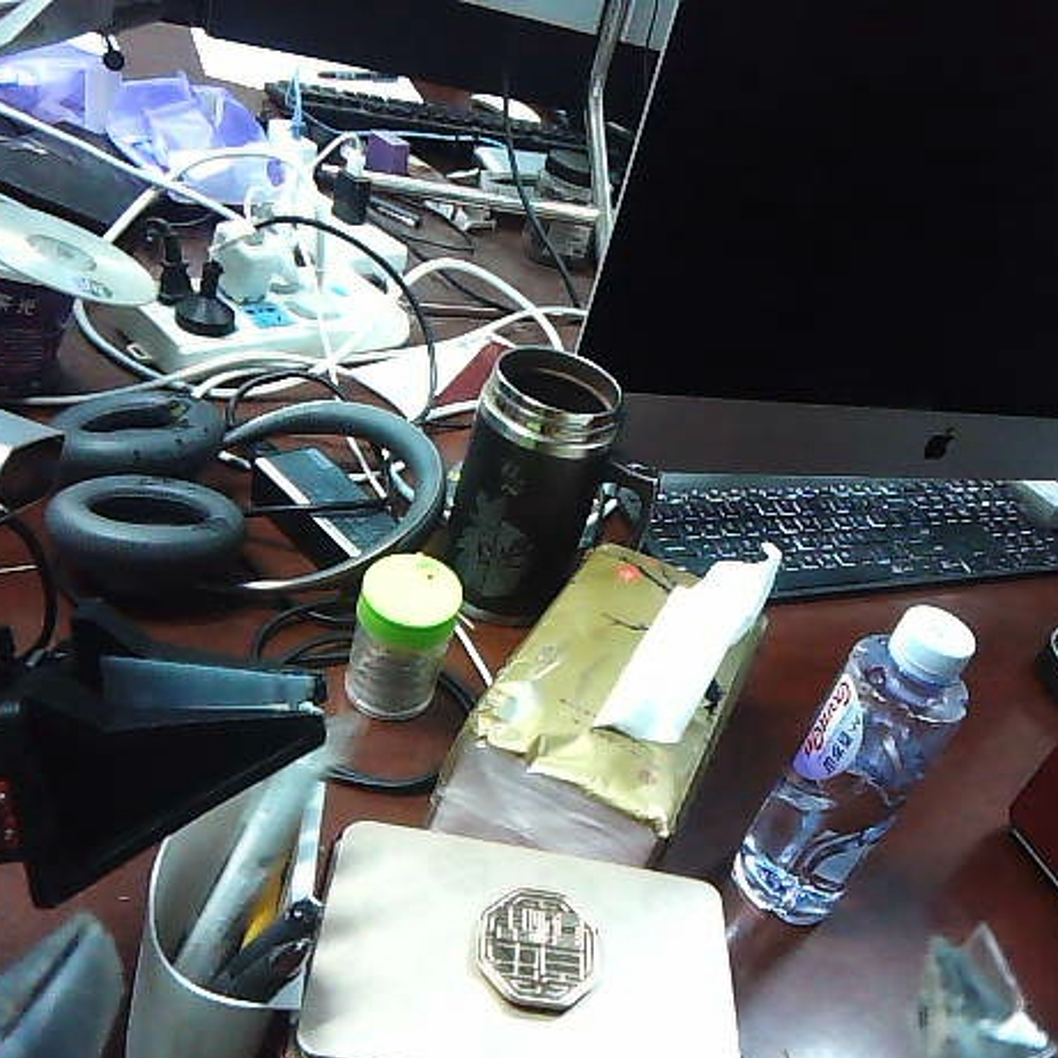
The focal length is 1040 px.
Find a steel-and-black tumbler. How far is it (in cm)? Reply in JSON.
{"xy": [534, 470], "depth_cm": 59.0}
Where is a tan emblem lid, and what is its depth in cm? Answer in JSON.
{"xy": [525, 955], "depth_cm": 37.2}
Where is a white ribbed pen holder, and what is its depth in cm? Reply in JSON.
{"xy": [182, 1003], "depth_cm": 33.1}
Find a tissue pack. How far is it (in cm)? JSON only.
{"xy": [594, 691], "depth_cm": 49.1}
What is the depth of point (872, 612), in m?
0.792
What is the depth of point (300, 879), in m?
0.364
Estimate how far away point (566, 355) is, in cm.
61.1
